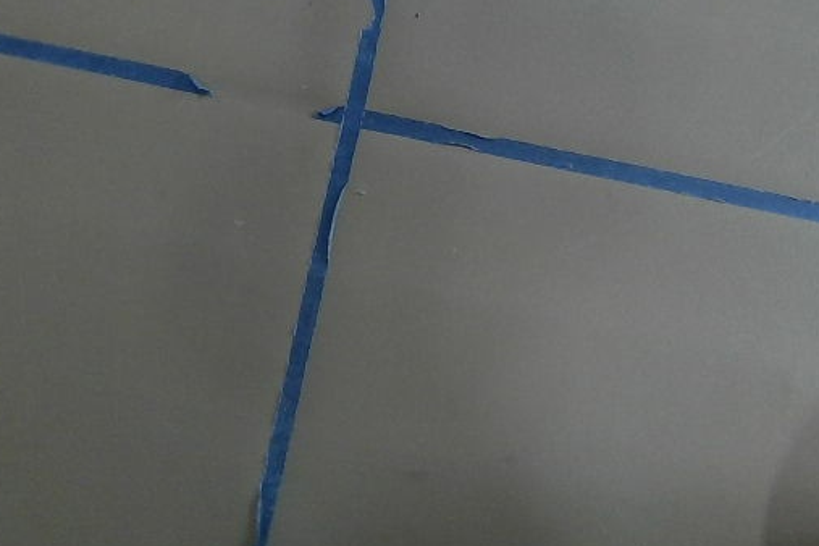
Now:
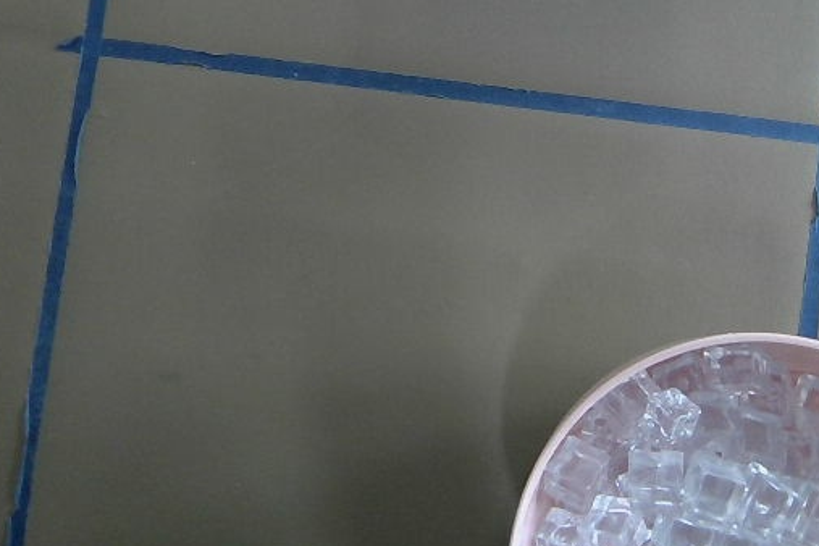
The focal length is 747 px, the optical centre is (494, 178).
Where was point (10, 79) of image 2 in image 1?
[263, 146]
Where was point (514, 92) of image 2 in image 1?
[798, 202]
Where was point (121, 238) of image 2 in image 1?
[373, 324]
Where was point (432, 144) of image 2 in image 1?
[708, 250]
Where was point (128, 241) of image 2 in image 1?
[380, 328]
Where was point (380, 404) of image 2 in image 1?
[636, 521]
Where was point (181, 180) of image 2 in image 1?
[441, 267]
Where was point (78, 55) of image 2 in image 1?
[338, 126]
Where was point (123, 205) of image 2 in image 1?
[377, 290]
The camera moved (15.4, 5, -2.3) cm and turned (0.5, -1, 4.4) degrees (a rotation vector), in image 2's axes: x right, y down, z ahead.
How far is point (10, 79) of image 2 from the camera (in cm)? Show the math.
Match in image 1: (263, 146)
Lens distortion: small
With the camera's turn undone = (263, 146) rotated by (-0.5, 1, -4.4) degrees = (276, 170)
Disparity in x = 276 - 10 = 266 px
Pixels from centre = 276 - 494 = -218 px
Depth = (focal length × move right - pixels from centre × move ahead) / disparity = (747 × 15.4 - (-218) × (-2.3)) / 266 = (11503.8 - 501.4) / 266 = 11002.4 / 266 = 41.4 cm
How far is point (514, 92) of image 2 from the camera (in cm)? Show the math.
Match in image 1: (798, 202)
Lens distortion: small
With the camera's turn undone = (798, 202) rotated by (-0.5, 1, -4.4) degrees = (815, 185)
Disparity in x = 815 - 514 = 301 px
Pixels from centre = 815 - 494 = 321 px
Depth = (focal length × move right - pixels from centre × move ahead) / disparity = (747 × 15.4 - 321 × (-2.3)) / 301 = (11503.8 - (-738.3)) / 301 = 12242.1 / 301 = 40.7 cm
